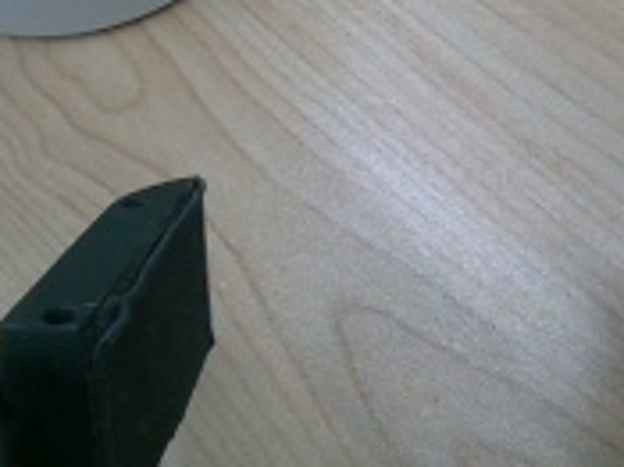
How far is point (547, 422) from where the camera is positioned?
0.382ft

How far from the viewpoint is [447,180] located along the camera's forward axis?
131 mm

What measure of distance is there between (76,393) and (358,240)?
6.8 cm

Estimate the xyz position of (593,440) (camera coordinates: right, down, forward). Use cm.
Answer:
(4.2, 3.1, 11.5)

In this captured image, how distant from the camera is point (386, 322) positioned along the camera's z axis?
124 millimetres

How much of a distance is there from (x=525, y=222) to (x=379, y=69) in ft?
0.126

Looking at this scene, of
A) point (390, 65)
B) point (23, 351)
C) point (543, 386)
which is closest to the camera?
point (23, 351)

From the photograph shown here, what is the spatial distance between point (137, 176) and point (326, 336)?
0.044 meters

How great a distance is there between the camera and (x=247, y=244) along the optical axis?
0.132 meters

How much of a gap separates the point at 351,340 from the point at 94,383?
0.061 meters

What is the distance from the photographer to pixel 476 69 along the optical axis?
0.136 metres

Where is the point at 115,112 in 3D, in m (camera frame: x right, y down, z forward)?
(-0.035, -0.022, 0.143)

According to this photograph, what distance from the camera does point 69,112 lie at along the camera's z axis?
0.473ft

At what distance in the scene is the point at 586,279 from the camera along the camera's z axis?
0.401 feet

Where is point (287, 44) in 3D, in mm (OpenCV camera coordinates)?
(-4, -35, 143)

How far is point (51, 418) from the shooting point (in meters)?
0.070

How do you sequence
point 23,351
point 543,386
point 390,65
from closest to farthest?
point 23,351
point 543,386
point 390,65

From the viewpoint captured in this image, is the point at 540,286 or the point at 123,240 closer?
the point at 123,240

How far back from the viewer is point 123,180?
138mm

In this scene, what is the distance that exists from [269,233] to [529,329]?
0.149 feet

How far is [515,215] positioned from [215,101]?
0.187 ft

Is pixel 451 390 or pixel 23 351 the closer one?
pixel 23 351
